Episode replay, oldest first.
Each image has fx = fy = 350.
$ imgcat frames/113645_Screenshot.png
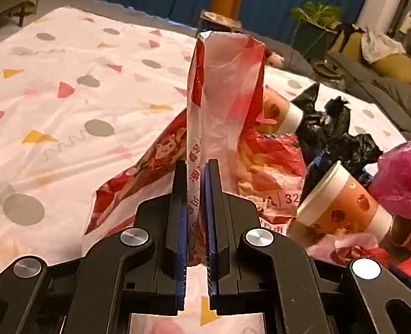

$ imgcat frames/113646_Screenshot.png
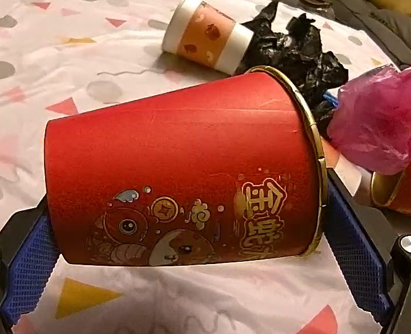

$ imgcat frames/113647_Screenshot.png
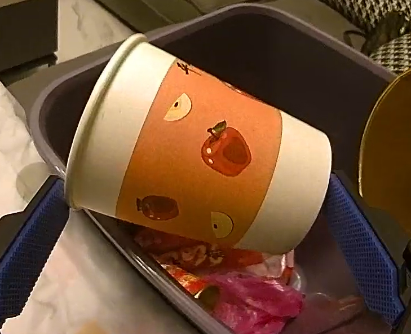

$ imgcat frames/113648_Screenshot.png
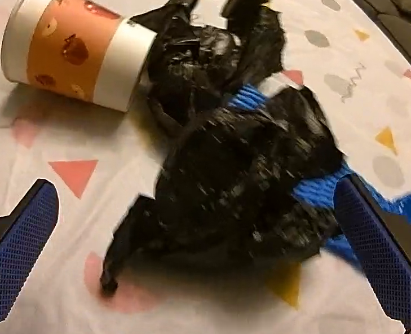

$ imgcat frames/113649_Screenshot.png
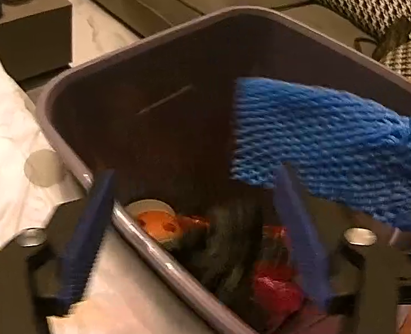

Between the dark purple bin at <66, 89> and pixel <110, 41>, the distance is 130.9 centimeters.
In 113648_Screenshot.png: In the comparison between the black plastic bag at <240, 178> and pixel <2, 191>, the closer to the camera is the black plastic bag at <240, 178>.
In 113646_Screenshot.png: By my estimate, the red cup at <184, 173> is 9.5 centimeters from the camera.
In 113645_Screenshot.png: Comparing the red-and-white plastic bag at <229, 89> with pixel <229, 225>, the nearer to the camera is pixel <229, 225>.
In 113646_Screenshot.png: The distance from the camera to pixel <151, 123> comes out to 10.0 centimeters.
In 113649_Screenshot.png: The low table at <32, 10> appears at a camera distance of 74.3 centimeters.
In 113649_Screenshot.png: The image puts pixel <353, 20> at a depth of 111.3 centimeters.
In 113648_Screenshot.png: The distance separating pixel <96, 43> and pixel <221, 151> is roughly 9.6 centimeters.
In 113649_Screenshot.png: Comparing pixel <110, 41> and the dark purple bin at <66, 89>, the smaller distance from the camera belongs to the dark purple bin at <66, 89>.
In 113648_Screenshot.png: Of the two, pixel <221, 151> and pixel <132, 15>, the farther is pixel <132, 15>.
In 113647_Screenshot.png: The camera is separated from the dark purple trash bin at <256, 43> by 28.7 centimeters.
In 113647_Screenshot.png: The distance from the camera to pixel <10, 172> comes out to 18.5 centimeters.
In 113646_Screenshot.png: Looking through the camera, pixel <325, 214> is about 10.3 centimeters away.
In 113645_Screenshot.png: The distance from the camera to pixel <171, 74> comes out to 51.8 centimeters.
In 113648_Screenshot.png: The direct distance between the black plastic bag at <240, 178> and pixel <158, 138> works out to 9.0 centimeters.
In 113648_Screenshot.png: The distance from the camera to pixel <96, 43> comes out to 16.8 centimeters.
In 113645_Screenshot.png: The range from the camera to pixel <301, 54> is 143.2 centimeters.
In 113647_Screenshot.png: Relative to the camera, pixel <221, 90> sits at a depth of 11.2 centimeters.
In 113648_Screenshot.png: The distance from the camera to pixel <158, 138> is 20.7 centimeters.
